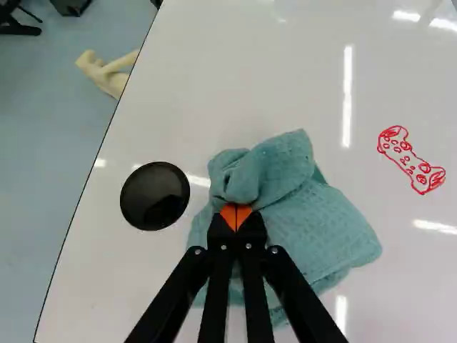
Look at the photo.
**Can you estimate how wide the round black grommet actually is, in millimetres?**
90 millimetres

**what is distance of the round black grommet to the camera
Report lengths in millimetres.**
218 millimetres

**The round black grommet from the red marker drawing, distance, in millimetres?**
348 millimetres

